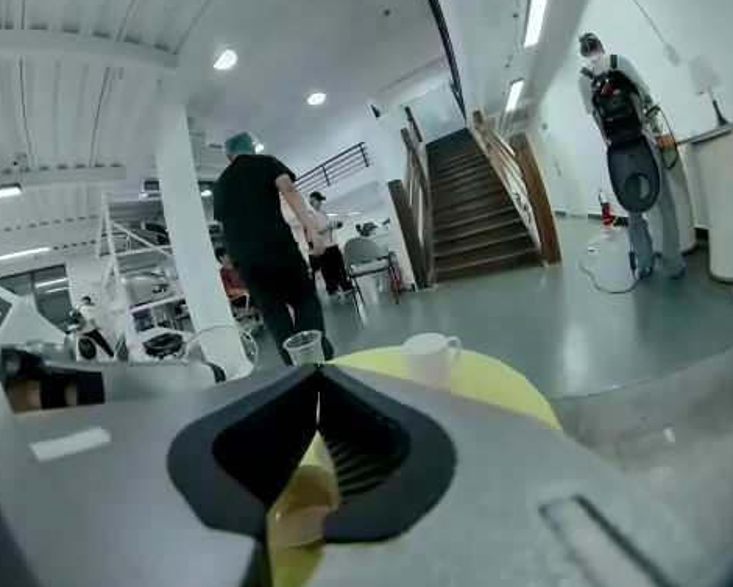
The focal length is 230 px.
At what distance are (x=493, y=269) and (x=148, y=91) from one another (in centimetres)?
371.0

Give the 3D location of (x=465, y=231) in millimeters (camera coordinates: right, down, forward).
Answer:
(1272, -740, 2885)

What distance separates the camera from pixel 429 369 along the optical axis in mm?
425

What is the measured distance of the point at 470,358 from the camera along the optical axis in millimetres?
514

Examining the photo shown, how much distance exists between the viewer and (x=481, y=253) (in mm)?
2592

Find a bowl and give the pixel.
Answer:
(301,514)

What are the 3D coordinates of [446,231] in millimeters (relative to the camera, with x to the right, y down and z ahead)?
(1091, -791, 3072)

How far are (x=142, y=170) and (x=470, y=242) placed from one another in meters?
4.044

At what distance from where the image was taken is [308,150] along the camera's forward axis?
592.7cm

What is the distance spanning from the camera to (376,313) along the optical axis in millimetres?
2463

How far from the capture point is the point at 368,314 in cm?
250.1

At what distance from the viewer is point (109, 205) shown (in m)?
0.967

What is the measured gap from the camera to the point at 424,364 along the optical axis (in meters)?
0.425

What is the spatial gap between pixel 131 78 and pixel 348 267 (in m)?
2.684

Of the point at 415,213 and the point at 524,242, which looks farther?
the point at 415,213

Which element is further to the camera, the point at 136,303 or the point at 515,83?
the point at 515,83

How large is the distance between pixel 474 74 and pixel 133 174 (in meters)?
4.684

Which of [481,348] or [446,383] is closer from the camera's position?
[446,383]
